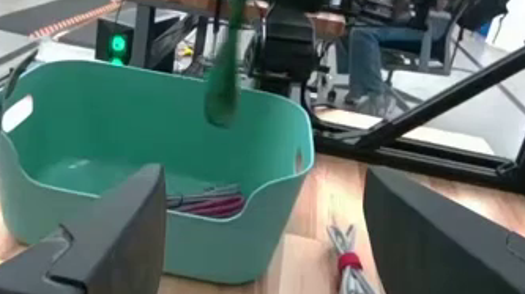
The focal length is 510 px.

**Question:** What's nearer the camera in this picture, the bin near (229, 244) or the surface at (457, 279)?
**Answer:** The surface at (457, 279)

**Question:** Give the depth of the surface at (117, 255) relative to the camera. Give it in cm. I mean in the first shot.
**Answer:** ~7.3 cm

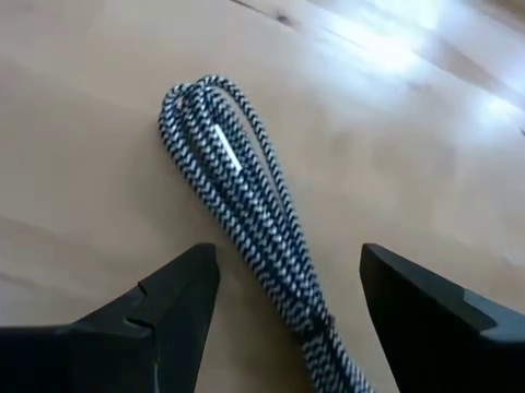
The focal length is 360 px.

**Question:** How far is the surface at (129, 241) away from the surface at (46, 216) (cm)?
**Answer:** ~2.5 cm

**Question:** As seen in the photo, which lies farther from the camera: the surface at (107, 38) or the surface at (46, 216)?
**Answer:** The surface at (107, 38)

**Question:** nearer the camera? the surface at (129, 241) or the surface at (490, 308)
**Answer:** The surface at (490, 308)

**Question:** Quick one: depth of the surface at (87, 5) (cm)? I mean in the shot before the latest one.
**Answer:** ~423.5 cm

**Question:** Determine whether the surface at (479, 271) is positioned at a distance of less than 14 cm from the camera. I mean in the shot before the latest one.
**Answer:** Yes

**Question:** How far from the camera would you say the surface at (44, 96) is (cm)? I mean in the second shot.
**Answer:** ~12.0 cm

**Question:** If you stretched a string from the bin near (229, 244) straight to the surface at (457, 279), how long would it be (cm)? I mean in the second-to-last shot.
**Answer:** ~34.9 cm

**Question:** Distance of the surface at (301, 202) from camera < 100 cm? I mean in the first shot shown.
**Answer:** Yes

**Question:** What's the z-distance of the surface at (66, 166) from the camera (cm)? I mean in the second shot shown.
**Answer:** ~11.5 cm

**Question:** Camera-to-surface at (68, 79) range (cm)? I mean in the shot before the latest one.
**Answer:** ~52.8 cm

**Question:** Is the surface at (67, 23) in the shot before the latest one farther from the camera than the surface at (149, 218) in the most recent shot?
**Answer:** Yes

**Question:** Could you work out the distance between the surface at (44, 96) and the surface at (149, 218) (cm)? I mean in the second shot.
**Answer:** ~5.5 cm

